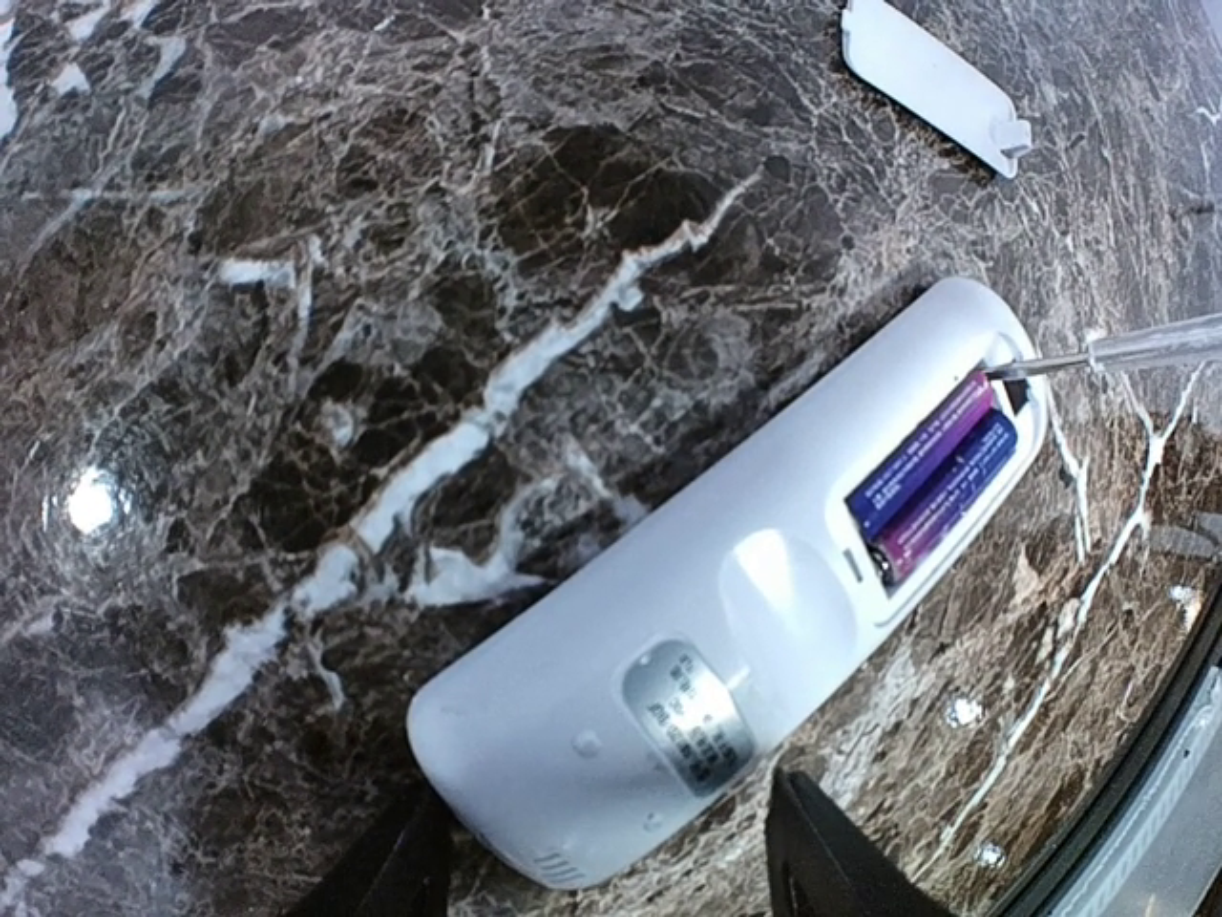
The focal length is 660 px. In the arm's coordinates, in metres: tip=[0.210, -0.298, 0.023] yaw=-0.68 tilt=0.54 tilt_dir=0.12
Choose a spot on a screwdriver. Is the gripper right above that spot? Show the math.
Screwdriver: pixel (1152, 354)
Going straight down, the gripper lands at: (610, 808)
Offset right in the image ≈ 0.087 m
Offset up in the image ≈ 0.070 m
Image right, in the arm's axes = (cos(yaw), sin(yaw)) = (cos(-0.68), sin(-0.68)) = (0.778, -0.629)
Image up, in the arm's axes = (-sin(yaw), cos(yaw)) = (0.629, 0.778)
Move = offset right × image right + offset up × image up = 0.087 × (0.778, -0.629) + 0.070 × (0.629, 0.778) = (0.112, 0.000) m
Goal = tip + move = (0.210, -0.298) + (0.112, 0.000) = (0.322, -0.298) m
Distance to move = √(0.112² + 0.000²) = 0.112 m
Lined up (within 0.02 m)? 0.112 ≥ 0.02, so no
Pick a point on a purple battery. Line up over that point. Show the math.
Purple battery: pixel (909, 467)
Going straight down, the gripper lands at: (610, 808)
Offset right in the image ≈ 0.052 m
Offset up in the image ≈ 0.051 m
Image right, in the arm's axes = (cos(yaw), sin(yaw)) = (cos(-0.68), sin(-0.68)) = (0.778, -0.629)
Image up, in the arm's axes = (-sin(yaw), cos(yaw)) = (0.629, 0.778)
Move = offset right × image right + offset up × image up = 0.052 × (0.778, -0.629) + 0.051 × (0.629, 0.778) = (0.073, 0.007) m
Goal = tip + move = (0.210, -0.298) + (0.073, 0.007) = (0.283, -0.291) m
Distance to move = √(0.073² + 0.007²) = 0.073 m
Lined up already (within 0.02 m)? 0.073 ≥ 0.02, so no
